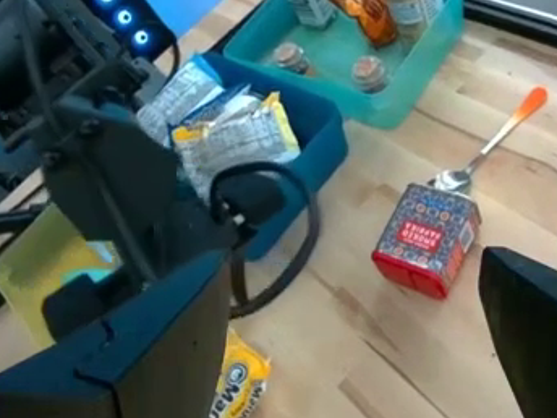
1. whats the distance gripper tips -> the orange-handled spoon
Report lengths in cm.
41.3
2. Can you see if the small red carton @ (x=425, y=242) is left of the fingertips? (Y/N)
N
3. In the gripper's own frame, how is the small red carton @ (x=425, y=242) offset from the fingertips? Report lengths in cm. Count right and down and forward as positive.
(8.0, 14.3, 30.2)
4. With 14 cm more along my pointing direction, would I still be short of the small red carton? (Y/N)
Y
